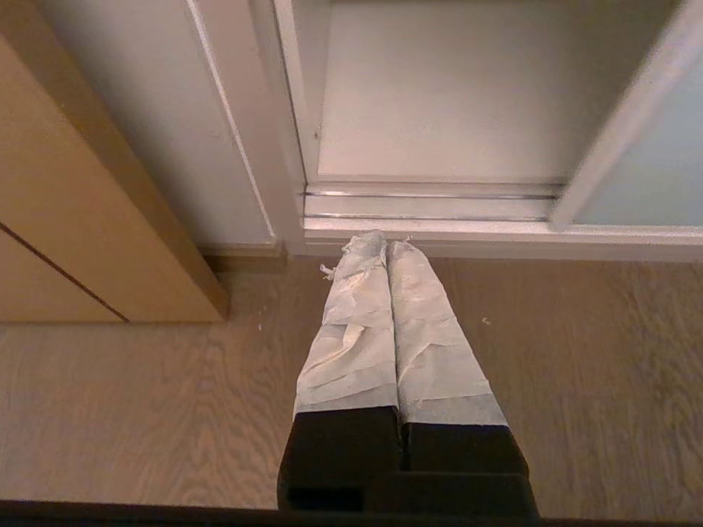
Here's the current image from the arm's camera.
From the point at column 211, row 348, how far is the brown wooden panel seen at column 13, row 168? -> 41.9 centimetres
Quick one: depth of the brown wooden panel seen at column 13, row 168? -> 38.8 centimetres
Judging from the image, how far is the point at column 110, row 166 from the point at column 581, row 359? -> 68.2 centimetres
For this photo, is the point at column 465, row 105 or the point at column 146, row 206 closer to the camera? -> The point at column 146, row 206
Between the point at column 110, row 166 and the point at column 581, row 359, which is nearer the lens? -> The point at column 110, row 166
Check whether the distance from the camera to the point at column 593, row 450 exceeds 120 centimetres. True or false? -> False
